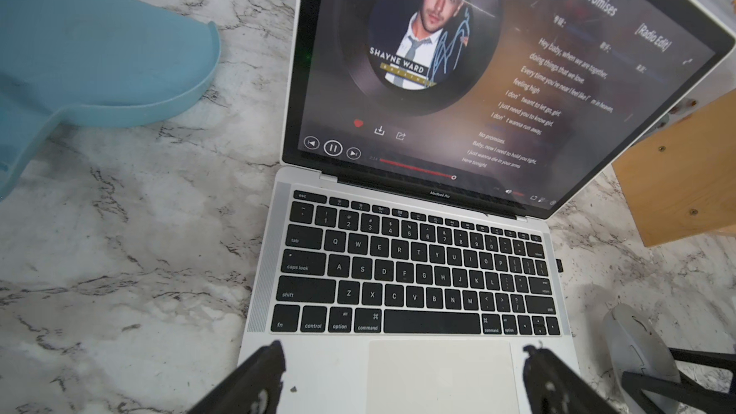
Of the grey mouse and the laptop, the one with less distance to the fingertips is the laptop.
